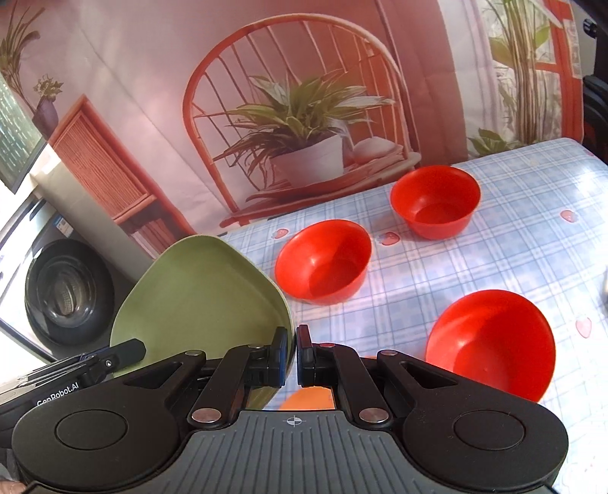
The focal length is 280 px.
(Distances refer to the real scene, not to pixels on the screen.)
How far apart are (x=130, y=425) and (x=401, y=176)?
2.003ft

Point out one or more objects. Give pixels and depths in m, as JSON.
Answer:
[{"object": "plate", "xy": [201, 292], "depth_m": 0.199}, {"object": "washing machine", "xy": [64, 292], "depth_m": 1.056}]

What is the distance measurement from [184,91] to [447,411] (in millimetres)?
547

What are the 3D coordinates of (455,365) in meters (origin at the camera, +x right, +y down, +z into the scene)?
(0.153, 0.093, 0.221)

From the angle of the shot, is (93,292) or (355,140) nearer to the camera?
(355,140)

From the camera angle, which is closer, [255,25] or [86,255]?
[255,25]

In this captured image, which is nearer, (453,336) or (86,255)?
(453,336)

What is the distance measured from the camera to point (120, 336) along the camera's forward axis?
18.1 cm

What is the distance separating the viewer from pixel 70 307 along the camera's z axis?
3.521 feet

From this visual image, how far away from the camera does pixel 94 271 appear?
1135 millimetres

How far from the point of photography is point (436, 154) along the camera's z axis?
511mm

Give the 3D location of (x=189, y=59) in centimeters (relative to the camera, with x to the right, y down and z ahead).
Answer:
(-17.3, -35.1, 36.8)

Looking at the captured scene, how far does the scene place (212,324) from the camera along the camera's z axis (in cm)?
19.2

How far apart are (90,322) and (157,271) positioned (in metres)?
1.223

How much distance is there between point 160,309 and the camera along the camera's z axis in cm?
19.9

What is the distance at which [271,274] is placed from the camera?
1.369 ft

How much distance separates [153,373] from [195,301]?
4.99 inches

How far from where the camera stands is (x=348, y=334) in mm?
303
